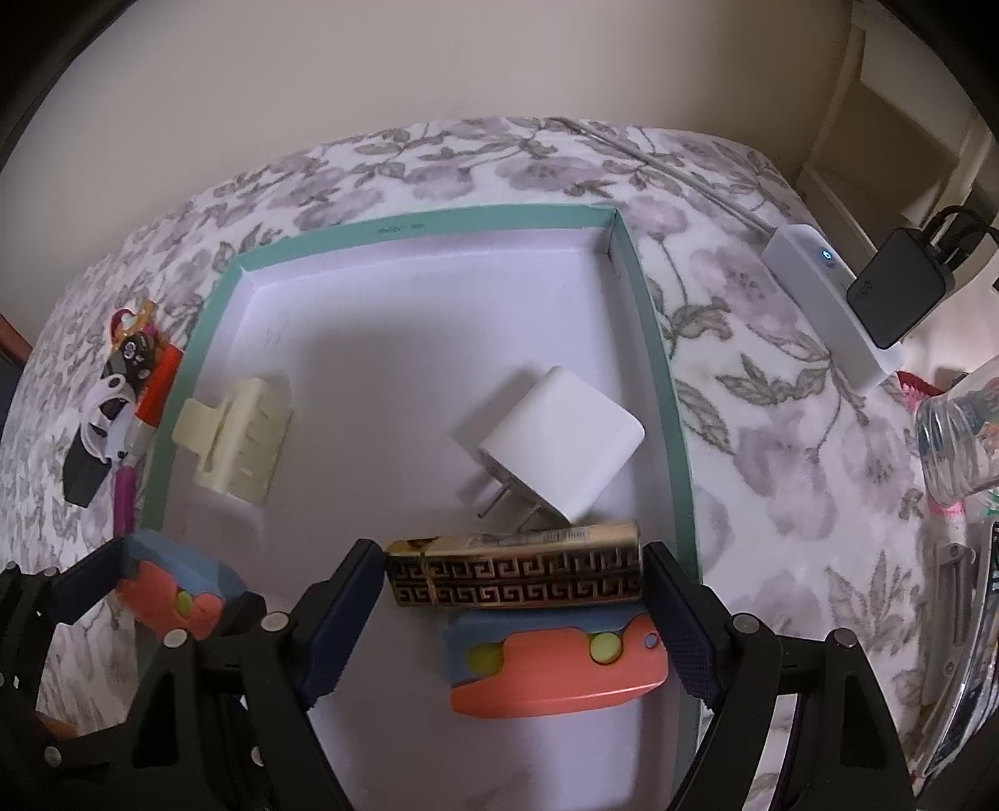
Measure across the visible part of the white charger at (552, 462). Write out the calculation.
Physical size ≈ 4.0 cm
Edge pixels: (501, 422), (597, 498)
Size in the image = √((597 - 501)² + (498 - 422)²) = 122 px
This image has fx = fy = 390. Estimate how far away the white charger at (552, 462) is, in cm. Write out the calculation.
Depth = focal length × physical size / size in the image = 390 × 4.0 / 122 = 12.8 cm
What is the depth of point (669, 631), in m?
0.084
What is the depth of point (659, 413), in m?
0.139
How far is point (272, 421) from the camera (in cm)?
14.8
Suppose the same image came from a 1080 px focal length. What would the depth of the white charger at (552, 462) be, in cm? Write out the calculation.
Depth = focal length × physical size / size in the image = 1080 × 4.0 / 122 = 35.4 cm
